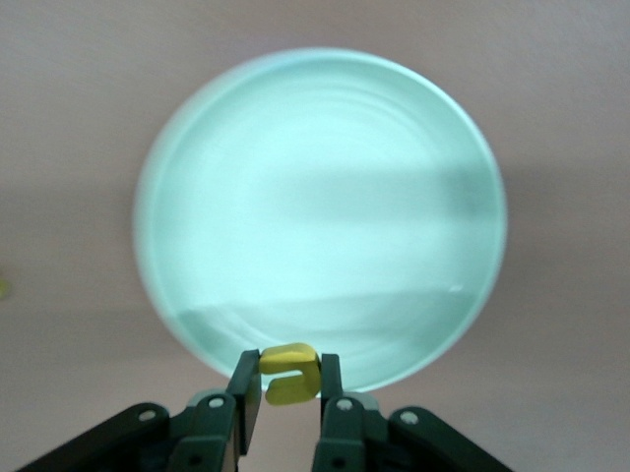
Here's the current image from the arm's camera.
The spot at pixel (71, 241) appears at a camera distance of 22.6 cm.
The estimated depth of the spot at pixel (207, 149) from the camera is 20.4 cm.
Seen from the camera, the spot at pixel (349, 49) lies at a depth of 20.2 cm.
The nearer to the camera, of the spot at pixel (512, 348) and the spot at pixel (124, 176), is the spot at pixel (124, 176).
